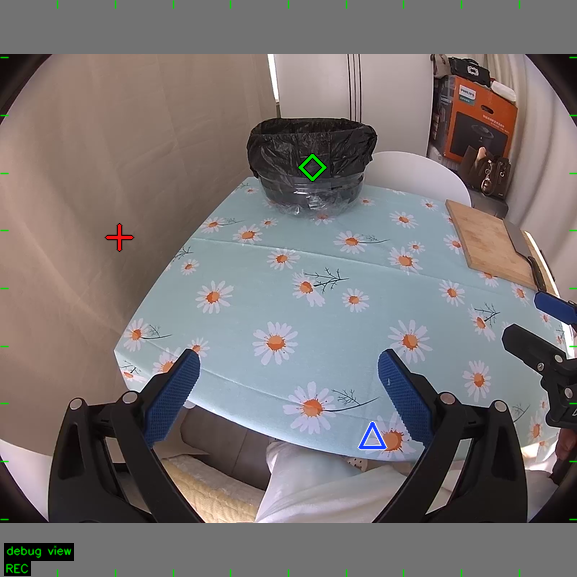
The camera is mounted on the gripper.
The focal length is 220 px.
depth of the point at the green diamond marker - 0.330 m
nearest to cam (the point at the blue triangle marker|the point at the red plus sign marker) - The point at the blue triangle marker
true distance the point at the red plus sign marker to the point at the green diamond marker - 0.491 m
